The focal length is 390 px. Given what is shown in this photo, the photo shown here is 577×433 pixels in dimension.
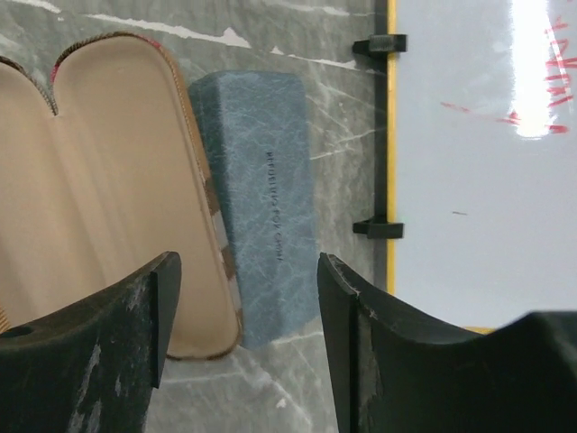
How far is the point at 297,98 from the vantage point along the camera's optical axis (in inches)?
9.35

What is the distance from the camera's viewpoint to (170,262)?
13.2 centimetres

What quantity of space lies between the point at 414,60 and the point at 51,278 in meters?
0.301

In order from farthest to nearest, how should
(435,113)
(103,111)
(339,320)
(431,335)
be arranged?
(435,113) > (103,111) > (339,320) > (431,335)

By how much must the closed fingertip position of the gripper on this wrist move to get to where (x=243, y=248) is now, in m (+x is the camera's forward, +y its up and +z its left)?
(0.069, 0.000, 0.010)

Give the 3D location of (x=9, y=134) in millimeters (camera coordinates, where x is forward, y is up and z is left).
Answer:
(158, 35, 119)

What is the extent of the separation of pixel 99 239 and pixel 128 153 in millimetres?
48

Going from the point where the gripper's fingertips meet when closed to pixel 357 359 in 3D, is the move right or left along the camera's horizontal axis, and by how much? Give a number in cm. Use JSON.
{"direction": "right", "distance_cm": 3.1}

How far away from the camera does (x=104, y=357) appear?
3.01 inches

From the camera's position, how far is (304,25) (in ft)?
0.930

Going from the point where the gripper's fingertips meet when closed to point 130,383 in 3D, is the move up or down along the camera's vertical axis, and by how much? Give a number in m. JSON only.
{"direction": "down", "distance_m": 0.022}

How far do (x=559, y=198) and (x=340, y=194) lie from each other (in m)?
0.170

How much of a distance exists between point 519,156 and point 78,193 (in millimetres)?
317

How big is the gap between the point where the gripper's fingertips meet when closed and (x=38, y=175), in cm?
10.8

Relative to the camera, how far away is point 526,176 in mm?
320

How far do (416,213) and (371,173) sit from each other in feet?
0.172

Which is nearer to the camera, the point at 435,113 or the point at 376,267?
the point at 435,113

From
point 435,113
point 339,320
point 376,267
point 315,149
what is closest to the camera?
point 339,320

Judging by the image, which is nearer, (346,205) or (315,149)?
(315,149)

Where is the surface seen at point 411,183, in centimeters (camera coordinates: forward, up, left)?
(33.5, 2.8, -10.3)

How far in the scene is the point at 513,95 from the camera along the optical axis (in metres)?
0.313

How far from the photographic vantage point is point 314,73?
0.295m

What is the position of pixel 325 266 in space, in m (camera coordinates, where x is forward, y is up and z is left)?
(0.132, -0.017, -0.012)

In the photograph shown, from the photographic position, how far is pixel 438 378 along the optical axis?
0.051 metres

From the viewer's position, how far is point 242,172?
0.212 metres

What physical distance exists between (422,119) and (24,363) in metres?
0.328
